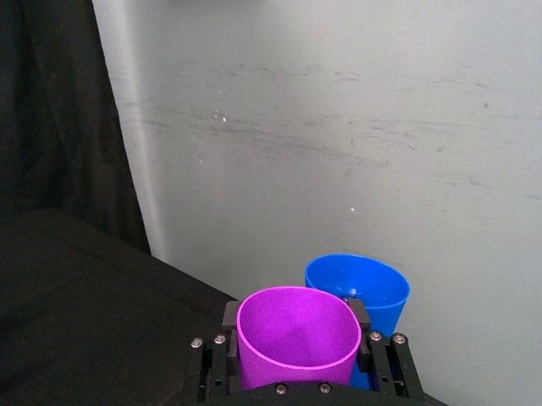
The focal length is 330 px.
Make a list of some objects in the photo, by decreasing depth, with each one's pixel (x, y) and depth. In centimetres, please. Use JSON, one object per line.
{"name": "black cloth", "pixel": [62, 143], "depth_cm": 80.4}
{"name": "black cloth", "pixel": [88, 317], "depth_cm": 42.2}
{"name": "blue cup", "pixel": [384, 291], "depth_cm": 21.1}

